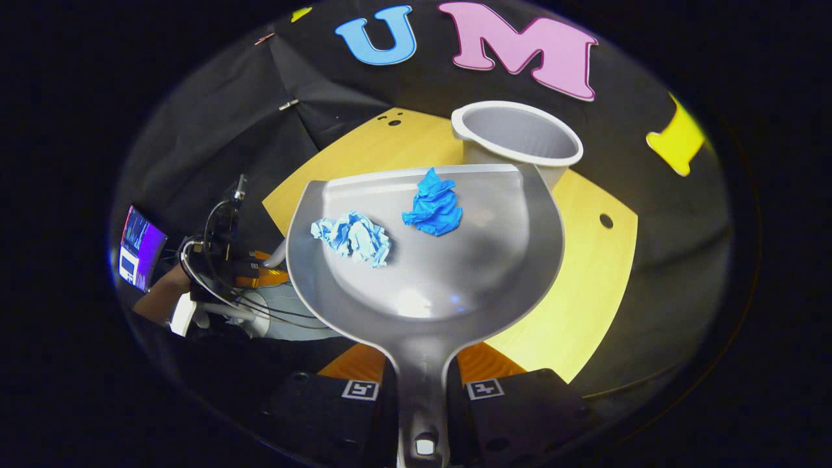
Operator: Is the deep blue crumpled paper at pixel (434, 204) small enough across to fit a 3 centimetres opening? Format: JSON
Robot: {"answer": false}
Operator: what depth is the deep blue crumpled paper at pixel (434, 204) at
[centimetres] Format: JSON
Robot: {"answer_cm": 17}
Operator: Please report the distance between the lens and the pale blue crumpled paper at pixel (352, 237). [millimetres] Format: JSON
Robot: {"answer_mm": 167}
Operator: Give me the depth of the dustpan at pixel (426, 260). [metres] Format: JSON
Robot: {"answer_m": 0.16}
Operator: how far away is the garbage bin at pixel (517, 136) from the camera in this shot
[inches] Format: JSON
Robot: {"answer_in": 13}
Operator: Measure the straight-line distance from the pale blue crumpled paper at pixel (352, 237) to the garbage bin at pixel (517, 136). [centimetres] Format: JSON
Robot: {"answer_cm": 37}
